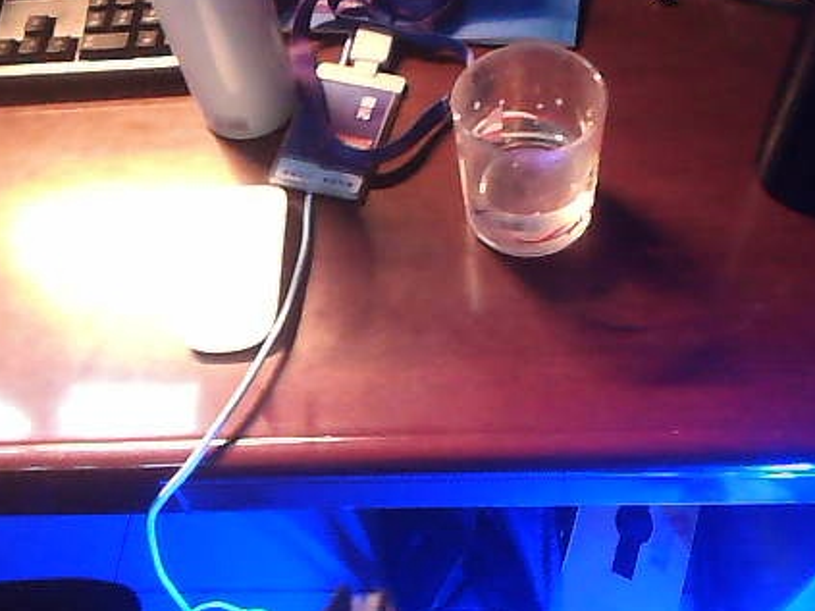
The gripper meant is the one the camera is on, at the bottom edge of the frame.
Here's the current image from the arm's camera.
the white mouse at <232, 284> left-right offset relative to the gripper: Left by 11 centimetres
the white mouse at <232, 284> offset from the jaw tips along pointing direction: 35 centimetres
